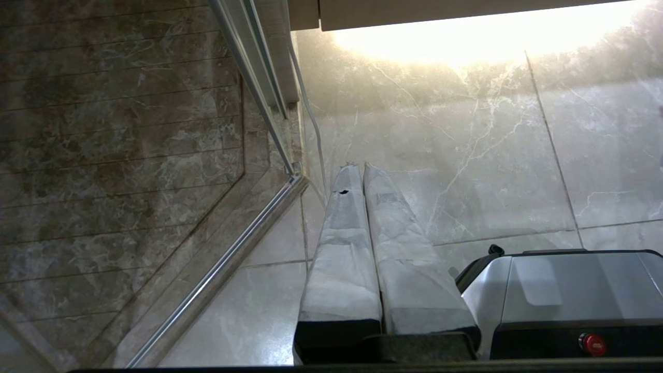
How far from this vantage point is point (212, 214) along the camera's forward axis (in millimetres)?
711

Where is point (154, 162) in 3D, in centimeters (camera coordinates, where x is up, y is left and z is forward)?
(7.0, 39.2, 74.2)

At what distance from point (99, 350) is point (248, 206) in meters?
0.39

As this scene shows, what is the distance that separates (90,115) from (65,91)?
0.323ft

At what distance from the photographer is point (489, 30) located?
0.84 meters

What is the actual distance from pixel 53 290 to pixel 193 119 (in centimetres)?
44.8

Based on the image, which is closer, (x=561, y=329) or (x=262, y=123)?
(x=561, y=329)

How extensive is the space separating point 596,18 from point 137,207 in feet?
3.89

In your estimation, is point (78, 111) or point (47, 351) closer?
point (47, 351)

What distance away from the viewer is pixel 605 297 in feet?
1.46

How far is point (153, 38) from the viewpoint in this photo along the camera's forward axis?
83.2 cm

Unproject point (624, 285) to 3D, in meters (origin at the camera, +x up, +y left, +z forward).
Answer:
(-0.121, -0.390, 0.448)

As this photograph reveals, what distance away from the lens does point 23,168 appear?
744 mm

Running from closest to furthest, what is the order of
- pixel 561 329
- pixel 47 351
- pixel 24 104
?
pixel 561 329 < pixel 47 351 < pixel 24 104

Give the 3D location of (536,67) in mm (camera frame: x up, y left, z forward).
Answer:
(308, -495, 811)

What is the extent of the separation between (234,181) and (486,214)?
1.800 feet

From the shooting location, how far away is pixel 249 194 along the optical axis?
0.72m

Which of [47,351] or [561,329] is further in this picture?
[47,351]

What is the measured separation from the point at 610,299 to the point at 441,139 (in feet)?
1.42

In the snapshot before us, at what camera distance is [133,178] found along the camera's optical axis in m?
0.73

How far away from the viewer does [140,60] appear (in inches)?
32.19

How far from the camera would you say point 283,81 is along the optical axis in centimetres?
65.4

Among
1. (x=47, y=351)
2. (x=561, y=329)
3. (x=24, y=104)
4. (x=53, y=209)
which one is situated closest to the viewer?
(x=561, y=329)
